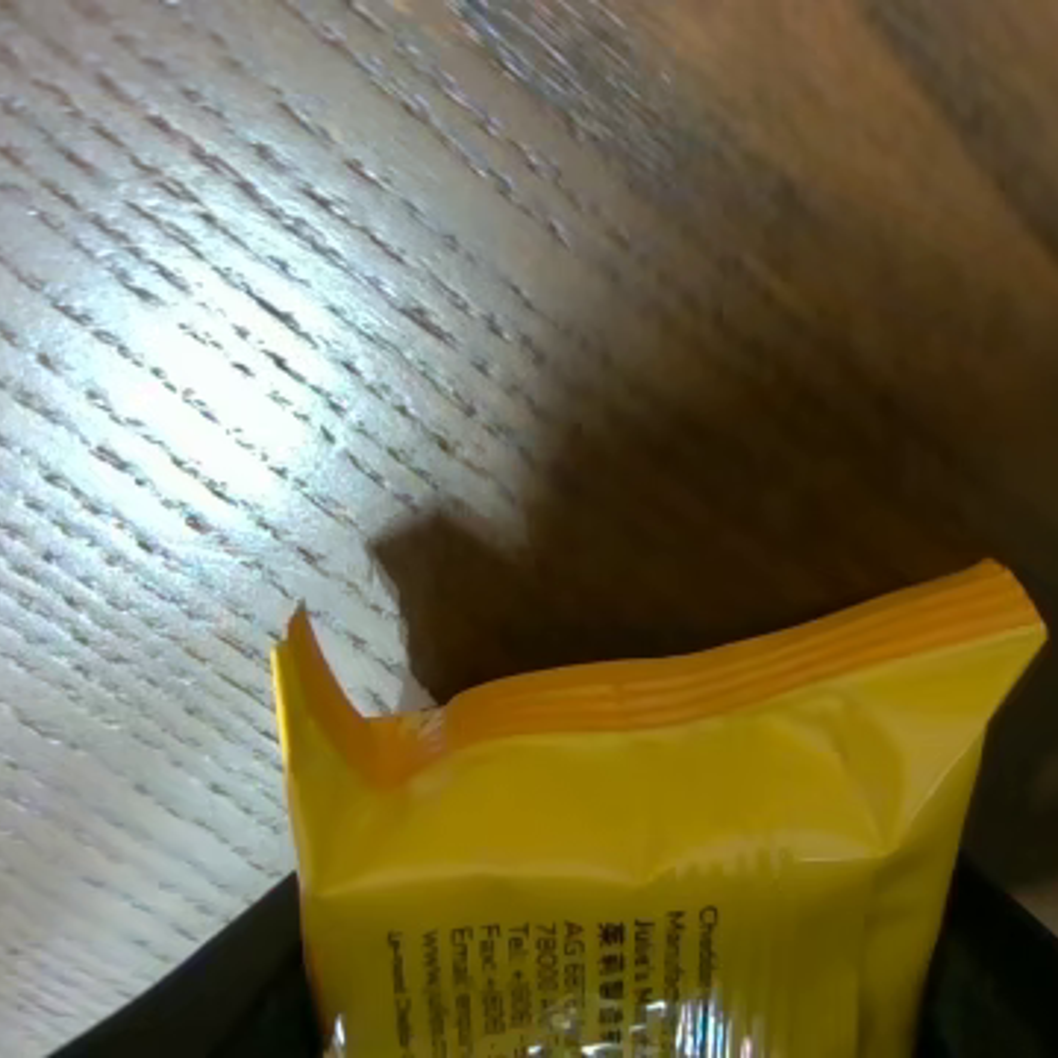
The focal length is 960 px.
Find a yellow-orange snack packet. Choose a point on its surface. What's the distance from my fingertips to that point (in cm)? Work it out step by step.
Where the fingertips would meet: pixel (625, 867), depth ≈ 9.5 cm
Yellow-orange snack packet: pixel (624, 850), depth ≈ 6.6 cm
Forward = object depth − fingertip depth = 6.6 − 9.5 = -2.9 cm
Right of the fingertips ≈ 0.0 cm
Down from the fingertips ≈ -1.1 cm
Total distance = √(forward² + right² + down²) = √((-2.9)² + 0.0² + (-1.1)²) = 3.1 cm
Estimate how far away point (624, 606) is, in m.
0.09
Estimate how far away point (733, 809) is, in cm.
6.8
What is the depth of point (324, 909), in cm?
6.7
